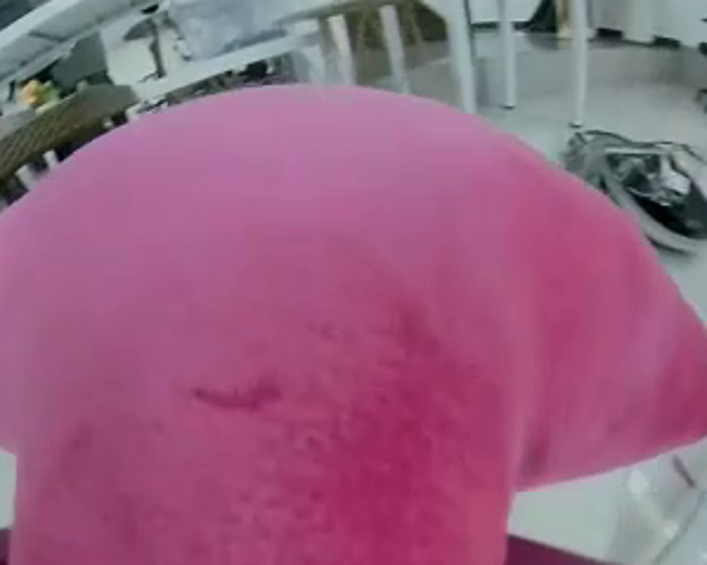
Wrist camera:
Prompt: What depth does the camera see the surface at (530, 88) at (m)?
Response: 2.528 m.

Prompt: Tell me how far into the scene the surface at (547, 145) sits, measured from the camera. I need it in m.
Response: 1.678 m.

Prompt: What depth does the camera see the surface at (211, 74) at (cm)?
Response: 113.8 cm.

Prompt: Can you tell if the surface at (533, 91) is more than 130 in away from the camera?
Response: No.

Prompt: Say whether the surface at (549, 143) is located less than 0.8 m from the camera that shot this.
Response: No.

